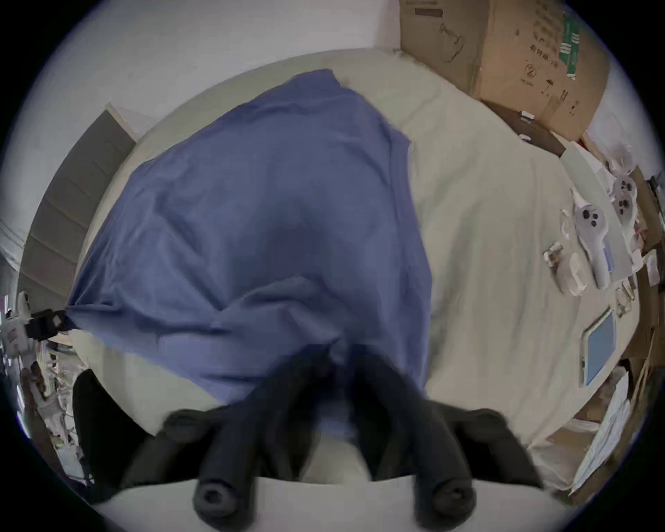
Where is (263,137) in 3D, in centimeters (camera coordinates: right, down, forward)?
(-8.8, -16.3, 20.4)

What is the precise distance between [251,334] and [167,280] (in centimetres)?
12.2

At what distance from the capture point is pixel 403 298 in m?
0.138

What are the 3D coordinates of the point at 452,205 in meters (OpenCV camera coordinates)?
(0.112, -0.057, 0.157)

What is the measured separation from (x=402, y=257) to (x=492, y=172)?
17.4cm

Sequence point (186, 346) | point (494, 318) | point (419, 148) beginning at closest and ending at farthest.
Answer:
1. point (494, 318)
2. point (186, 346)
3. point (419, 148)

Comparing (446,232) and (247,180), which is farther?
(247,180)

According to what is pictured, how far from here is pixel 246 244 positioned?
0.175 metres

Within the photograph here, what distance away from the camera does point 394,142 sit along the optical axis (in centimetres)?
17.9

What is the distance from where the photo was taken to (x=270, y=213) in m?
0.180

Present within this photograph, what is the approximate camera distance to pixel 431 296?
135 mm

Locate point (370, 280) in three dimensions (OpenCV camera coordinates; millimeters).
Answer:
(29, 10, 145)

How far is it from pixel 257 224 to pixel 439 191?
0.178 m

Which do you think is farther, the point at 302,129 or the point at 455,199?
the point at 302,129

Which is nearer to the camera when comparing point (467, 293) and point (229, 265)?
point (467, 293)

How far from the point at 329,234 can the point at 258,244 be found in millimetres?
67

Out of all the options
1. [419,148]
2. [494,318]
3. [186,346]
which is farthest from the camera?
[419,148]

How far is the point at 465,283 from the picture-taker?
0.135 meters

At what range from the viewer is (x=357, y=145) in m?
0.185

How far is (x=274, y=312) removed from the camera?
0.155m

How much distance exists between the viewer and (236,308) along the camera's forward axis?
0.159 meters

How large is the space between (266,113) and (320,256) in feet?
0.792

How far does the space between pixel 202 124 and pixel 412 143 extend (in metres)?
0.411
